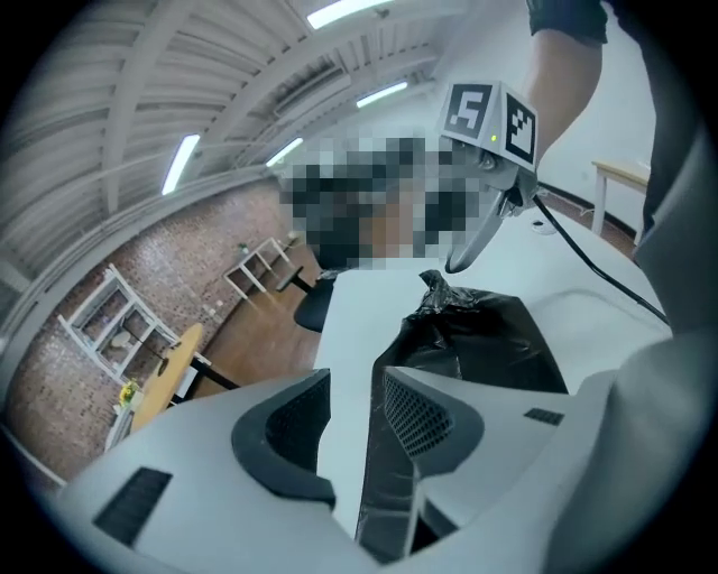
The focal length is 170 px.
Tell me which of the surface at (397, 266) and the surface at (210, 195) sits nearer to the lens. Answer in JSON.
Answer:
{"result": "surface at (397, 266)"}
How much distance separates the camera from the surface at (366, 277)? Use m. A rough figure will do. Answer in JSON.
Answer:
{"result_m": 0.4}
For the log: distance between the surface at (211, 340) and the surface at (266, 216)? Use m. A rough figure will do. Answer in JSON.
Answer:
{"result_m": 3.7}
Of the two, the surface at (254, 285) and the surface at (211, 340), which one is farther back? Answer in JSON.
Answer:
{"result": "surface at (254, 285)"}
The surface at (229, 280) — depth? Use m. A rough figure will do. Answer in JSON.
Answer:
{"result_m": 3.0}
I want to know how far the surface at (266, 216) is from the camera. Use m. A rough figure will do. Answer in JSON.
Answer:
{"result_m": 4.5}
